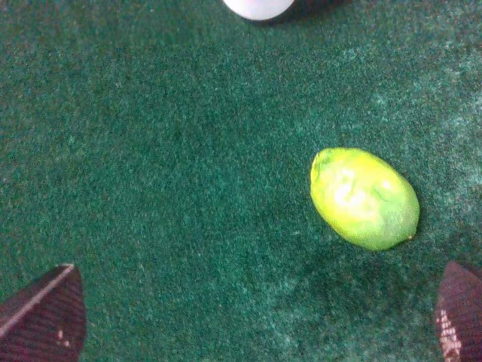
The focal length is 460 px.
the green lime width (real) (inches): 2
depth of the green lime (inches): 12
